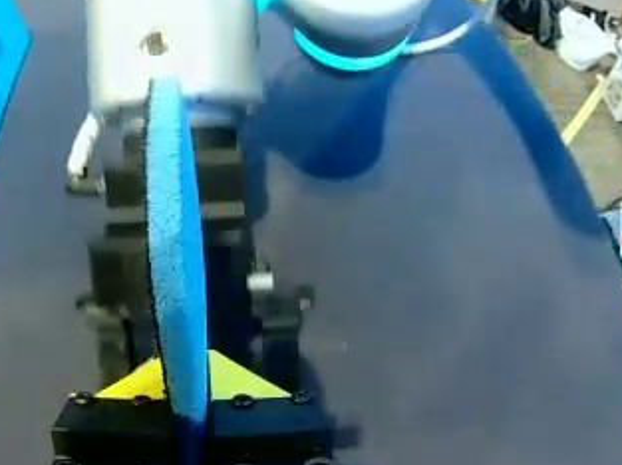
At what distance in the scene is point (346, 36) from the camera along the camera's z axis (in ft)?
0.696

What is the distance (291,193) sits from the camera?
35.8 centimetres

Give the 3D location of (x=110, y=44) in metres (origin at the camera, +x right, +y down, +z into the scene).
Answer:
(-0.091, -0.089, 0.166)

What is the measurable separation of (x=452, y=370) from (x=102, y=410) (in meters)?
0.280

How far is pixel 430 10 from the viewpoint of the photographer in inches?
19.98

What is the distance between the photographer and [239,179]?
7.66 inches

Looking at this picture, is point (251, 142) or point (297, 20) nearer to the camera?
point (297, 20)

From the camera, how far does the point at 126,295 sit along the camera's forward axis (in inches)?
8.24

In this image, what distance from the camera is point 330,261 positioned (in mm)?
334

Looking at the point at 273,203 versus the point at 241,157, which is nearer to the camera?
the point at 241,157

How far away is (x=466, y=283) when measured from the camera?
0.334 meters

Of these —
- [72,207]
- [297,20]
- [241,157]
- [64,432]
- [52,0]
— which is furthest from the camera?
[52,0]

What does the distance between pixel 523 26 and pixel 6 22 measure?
220.6 cm

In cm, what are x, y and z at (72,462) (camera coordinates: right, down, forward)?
(-4.3, 4.8, 6.5)

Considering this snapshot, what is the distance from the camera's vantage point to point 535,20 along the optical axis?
67.85 inches

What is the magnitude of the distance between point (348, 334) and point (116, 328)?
167 mm

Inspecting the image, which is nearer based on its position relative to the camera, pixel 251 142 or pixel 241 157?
pixel 241 157

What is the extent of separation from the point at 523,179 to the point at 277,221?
0.835ft

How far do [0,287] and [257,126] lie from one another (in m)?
0.282

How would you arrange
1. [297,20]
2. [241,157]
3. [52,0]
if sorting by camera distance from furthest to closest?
[52,0] > [297,20] > [241,157]

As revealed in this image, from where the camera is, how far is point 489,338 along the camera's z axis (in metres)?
0.315

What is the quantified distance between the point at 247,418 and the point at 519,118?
45.7 cm

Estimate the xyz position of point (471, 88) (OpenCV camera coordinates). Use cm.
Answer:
(19.4, -15.5, 44.1)
